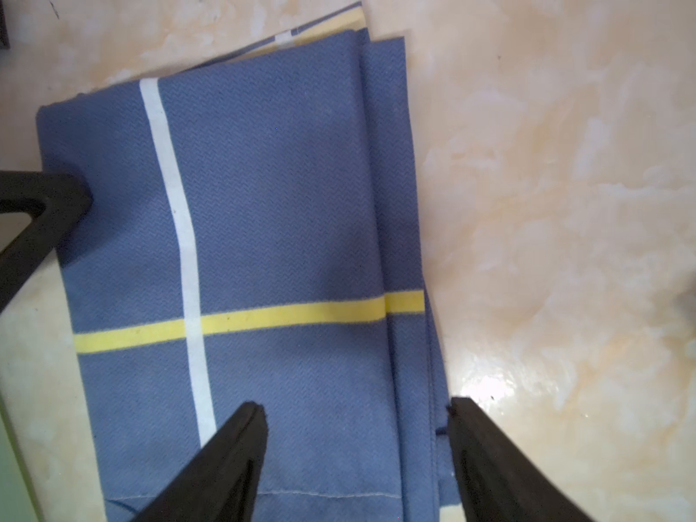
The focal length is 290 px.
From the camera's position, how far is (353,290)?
12.7 centimetres

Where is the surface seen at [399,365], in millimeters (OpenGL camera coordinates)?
(23, -44, -132)

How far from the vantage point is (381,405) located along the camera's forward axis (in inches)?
5.07

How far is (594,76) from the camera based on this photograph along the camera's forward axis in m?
0.120

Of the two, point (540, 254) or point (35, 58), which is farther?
point (35, 58)

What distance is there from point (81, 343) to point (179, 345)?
0.052 m

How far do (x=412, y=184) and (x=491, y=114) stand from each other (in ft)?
0.146

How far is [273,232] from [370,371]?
71 mm

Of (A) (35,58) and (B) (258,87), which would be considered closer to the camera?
(B) (258,87)

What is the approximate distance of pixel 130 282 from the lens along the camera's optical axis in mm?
138

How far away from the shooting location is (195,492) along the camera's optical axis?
6.1 cm

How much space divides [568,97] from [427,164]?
63mm

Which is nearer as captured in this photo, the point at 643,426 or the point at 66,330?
the point at 643,426

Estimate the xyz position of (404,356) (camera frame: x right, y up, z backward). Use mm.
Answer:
(25, -40, -132)

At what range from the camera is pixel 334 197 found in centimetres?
12.5

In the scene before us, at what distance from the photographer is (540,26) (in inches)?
4.80

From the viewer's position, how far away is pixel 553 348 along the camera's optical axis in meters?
0.127

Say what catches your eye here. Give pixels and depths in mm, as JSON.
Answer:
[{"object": "folded pillowcase", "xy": [276, 225], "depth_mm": 130}, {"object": "cream marbled table", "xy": [566, 225], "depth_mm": 124}]
